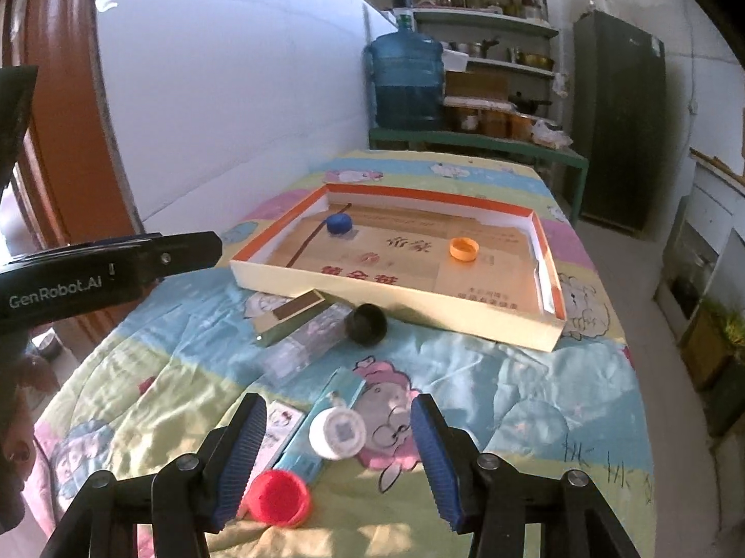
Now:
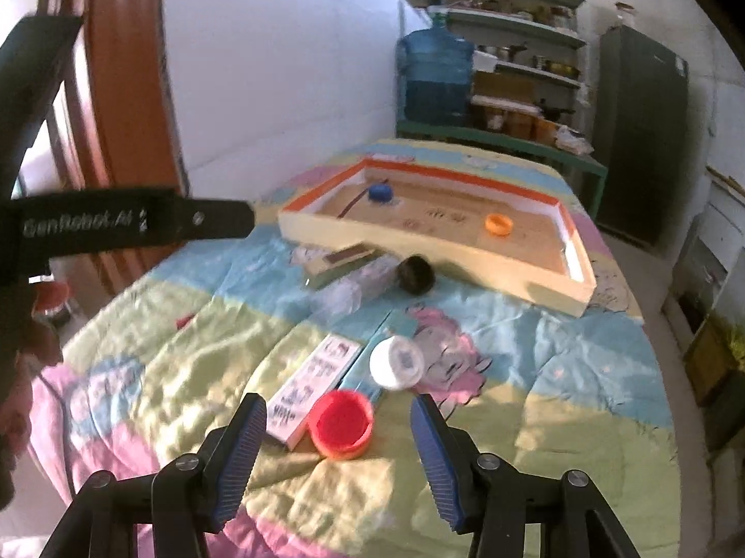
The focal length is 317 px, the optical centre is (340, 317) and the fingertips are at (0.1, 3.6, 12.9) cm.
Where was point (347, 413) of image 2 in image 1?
[283, 490]
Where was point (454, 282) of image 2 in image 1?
[409, 326]
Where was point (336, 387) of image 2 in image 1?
[277, 461]
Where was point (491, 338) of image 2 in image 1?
[445, 392]
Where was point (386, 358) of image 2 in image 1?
[322, 432]
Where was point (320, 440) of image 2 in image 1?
[262, 512]
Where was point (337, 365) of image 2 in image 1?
[279, 436]
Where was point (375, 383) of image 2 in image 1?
[316, 454]
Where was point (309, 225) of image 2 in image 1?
[261, 273]
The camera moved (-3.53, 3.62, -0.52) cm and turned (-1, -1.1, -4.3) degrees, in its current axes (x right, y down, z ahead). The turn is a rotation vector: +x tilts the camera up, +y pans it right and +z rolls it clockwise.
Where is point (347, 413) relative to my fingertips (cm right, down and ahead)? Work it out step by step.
Match in image 1: (283, 490)
Lens distortion: too large to triangulate
Depth by eye ≈ 14.7 cm
Right of the camera ≈ 0.3 cm
Down from the camera ≈ 4.6 cm
From the fingertips = (right, down, depth) - fingertips = (0.3, 4.6, 14.7) - (0.1, 3.6, 12.9) = (0.2, 1.0, 1.8) cm
Between the fingers? maybe
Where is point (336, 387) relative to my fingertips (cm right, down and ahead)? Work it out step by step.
Match in image 1: (277, 461)
Lens distortion: too large to triangulate
Depth by eye ≈ 17.2 cm
Right of the camera = (x - centre x) * depth / focal length = (336 - 340) * 17.2 / 317 = -0.2 cm
Down from the camera = (y - centre y) * depth / focal length = (387 - 317) * 17.2 / 317 = 3.8 cm
From the fingertips = (right, down, depth) - fingertips = (-0.2, 3.8, 17.2) - (0.1, 3.6, 12.9) = (-0.3, 0.2, 4.3) cm
Between the fingers? no
